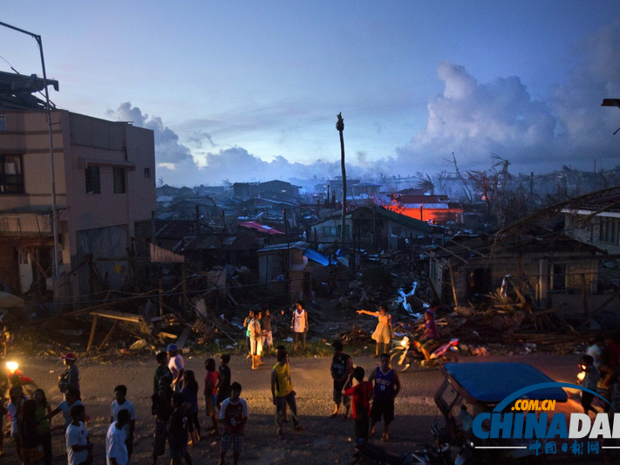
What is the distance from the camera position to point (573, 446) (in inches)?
261

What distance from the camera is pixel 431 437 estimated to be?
7.25m

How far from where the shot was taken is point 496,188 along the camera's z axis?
128 feet

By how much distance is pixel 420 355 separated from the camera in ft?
35.6

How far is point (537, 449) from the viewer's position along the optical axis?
17.4 ft

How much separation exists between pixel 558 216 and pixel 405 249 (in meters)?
10.9

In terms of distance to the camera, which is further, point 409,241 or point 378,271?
point 409,241

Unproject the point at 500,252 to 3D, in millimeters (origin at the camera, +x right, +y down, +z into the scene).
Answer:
(7701, 810, 17182)

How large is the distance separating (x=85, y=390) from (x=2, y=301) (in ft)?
22.6

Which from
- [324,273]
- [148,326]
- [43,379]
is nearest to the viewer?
[43,379]

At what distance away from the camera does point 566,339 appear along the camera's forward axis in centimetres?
1197

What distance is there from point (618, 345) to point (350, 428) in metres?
4.98

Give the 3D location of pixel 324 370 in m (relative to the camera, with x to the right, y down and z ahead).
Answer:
(0.37, 3.44, 10.74)

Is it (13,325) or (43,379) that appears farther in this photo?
(13,325)

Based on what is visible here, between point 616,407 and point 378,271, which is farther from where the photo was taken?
point 378,271

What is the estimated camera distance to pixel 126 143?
2087 centimetres

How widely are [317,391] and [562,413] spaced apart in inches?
187

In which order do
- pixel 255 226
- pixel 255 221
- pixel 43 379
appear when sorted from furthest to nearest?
pixel 255 221
pixel 255 226
pixel 43 379

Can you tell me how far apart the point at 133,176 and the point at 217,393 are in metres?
16.7

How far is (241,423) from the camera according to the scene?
6247mm

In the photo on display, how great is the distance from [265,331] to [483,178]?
32.7 metres

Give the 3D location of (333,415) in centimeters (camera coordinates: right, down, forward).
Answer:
(45, 347, 816)

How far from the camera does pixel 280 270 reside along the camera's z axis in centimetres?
2242
